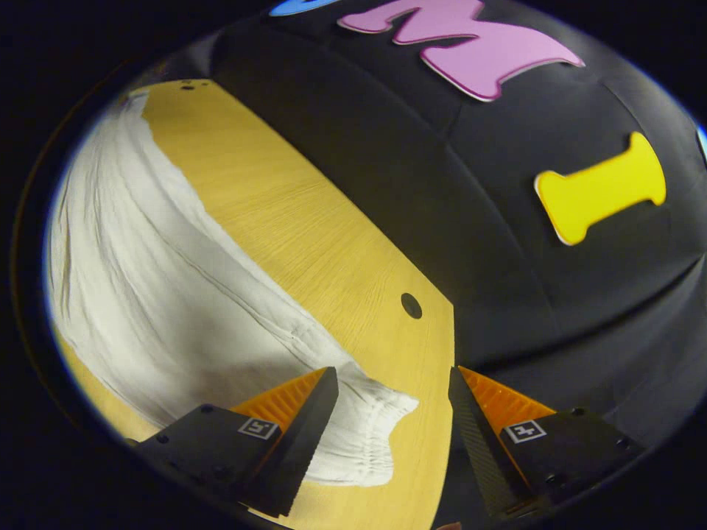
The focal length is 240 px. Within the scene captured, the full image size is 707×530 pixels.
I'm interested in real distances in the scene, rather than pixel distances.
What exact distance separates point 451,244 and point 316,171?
1.083 ft

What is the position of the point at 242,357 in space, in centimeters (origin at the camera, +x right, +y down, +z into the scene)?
(-9.7, 8.5, 17.0)

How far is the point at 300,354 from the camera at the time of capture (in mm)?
205

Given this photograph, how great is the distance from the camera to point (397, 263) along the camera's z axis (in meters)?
0.451

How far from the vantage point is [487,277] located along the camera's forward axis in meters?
0.459

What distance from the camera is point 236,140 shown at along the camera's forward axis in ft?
1.132

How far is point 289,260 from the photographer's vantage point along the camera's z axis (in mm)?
281

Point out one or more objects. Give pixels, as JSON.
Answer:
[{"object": "gathered elastic waist", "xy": [368, 427]}]

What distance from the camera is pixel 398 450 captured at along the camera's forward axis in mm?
179

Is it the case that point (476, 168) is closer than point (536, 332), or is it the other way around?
point (476, 168)

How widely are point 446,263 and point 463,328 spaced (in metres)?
0.207

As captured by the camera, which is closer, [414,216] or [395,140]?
[395,140]

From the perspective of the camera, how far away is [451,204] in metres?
0.392

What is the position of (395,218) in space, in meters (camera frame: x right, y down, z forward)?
(0.082, -0.107, 0.462)

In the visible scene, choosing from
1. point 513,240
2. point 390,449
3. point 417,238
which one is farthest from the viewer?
point 417,238

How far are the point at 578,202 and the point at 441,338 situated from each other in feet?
1.296

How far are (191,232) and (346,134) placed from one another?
0.338 meters

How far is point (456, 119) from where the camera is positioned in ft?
0.944
